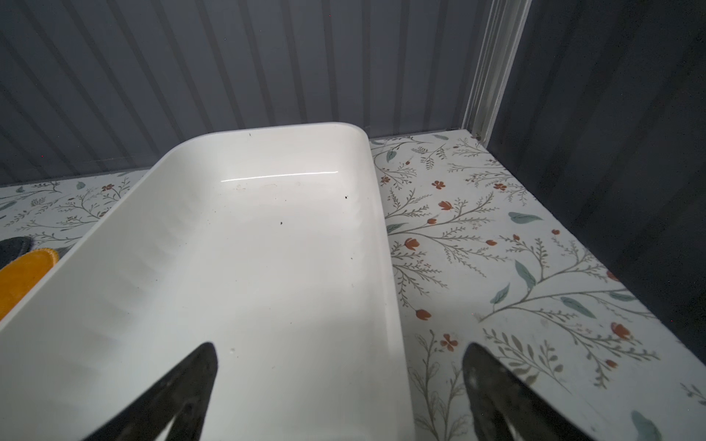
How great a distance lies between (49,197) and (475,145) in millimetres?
667

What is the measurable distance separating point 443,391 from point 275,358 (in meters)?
0.122

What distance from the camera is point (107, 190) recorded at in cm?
38.5

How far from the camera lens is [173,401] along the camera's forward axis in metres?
0.072

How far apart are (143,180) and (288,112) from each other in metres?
0.246

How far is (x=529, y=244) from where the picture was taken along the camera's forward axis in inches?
9.77

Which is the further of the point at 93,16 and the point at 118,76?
the point at 118,76

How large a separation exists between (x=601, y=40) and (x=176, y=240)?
49.5 cm

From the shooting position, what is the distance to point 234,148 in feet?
1.105

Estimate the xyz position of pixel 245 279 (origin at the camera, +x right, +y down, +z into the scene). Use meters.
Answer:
(-0.094, 0.057, 0.240)

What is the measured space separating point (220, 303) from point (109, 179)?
13.85 inches

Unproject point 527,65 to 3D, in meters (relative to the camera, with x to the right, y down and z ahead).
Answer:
(0.253, -0.191, 0.336)

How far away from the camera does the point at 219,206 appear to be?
0.323 m

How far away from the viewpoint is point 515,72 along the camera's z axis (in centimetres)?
35.4

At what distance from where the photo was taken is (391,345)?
0.405ft

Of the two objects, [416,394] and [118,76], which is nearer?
[416,394]

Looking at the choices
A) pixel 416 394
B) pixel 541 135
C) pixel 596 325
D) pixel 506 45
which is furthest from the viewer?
pixel 506 45

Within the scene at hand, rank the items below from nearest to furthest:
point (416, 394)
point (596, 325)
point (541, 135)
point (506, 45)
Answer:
point (416, 394)
point (596, 325)
point (541, 135)
point (506, 45)

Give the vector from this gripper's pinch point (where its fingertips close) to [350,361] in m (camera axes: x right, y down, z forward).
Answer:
(0.006, 0.051, 0.090)

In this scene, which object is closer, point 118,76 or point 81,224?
point 81,224

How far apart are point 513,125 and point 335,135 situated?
0.269 meters

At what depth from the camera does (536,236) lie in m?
0.254

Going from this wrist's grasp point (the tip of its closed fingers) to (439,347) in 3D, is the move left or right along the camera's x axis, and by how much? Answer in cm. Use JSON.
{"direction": "right", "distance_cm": 7.5}

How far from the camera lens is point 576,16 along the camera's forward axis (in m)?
0.273

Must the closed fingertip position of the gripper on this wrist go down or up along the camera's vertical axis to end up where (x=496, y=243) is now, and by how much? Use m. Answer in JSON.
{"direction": "up", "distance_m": 0.025}

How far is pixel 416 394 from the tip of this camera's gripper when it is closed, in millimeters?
110

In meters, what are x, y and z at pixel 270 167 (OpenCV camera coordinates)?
(-0.100, -0.064, 0.349)
